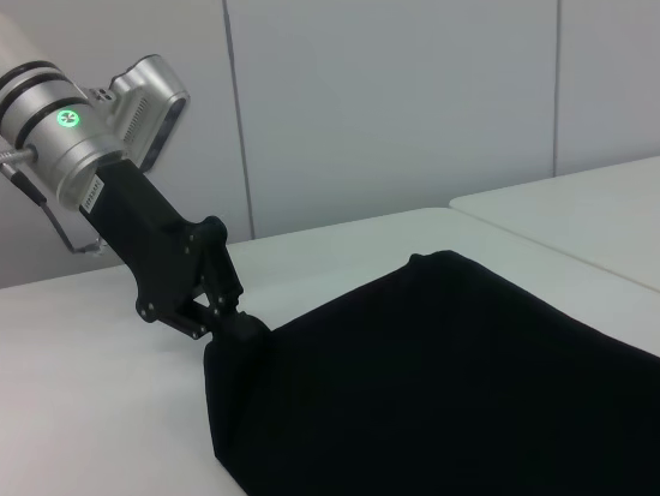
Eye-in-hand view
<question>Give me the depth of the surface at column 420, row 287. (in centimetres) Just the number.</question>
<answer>57.5</answer>
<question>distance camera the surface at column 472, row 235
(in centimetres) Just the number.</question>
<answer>71.4</answer>
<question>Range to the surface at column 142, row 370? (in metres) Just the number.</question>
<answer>0.493</answer>
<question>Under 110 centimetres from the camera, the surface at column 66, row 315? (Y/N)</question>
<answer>Y</answer>
